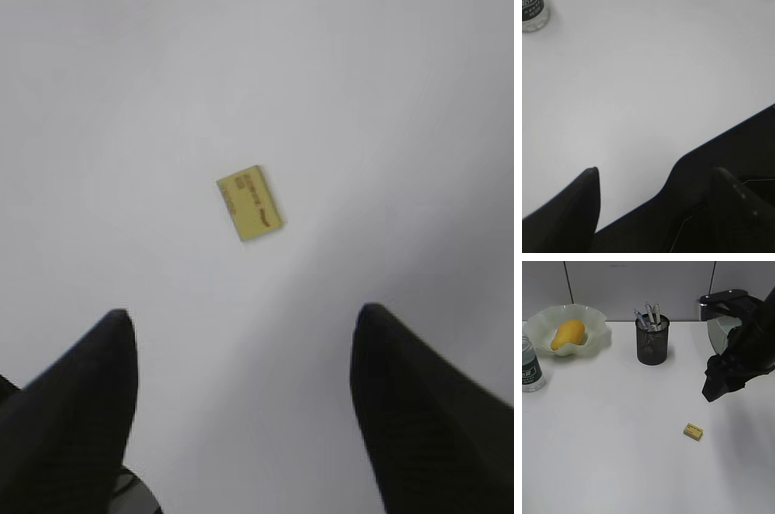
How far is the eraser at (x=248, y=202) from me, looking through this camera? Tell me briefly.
I'd estimate 0.240 m.
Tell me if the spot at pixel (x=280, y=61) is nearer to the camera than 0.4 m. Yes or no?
yes
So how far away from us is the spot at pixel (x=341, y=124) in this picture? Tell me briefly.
Looks like 0.240 m.
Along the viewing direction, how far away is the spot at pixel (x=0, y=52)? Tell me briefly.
0.250 m or so.
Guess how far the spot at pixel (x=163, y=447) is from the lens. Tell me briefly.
It's roughly 0.275 m from the lens.
